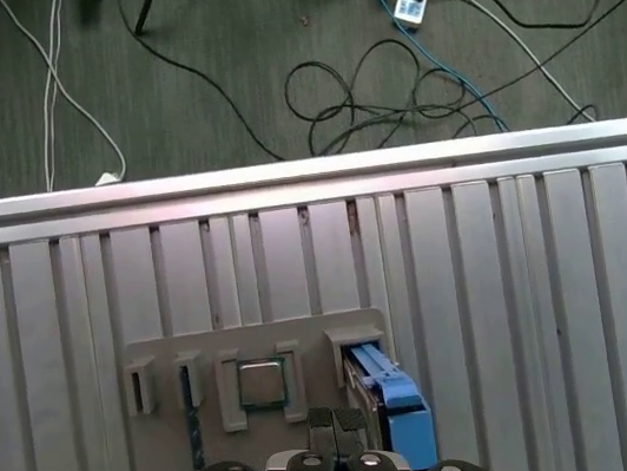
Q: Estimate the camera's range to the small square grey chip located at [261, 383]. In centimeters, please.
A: Estimated at 35.0 centimeters.
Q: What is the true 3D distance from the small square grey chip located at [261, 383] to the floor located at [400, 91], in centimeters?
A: I'd say 107.3 centimeters.
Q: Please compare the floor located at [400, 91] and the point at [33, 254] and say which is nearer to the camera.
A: The point at [33, 254], I think.
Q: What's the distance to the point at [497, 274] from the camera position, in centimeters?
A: Roughly 39.0 centimeters.
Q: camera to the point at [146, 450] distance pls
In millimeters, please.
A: The point at [146, 450] sits about 357 millimeters away.
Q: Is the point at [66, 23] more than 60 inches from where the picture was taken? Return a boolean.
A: false
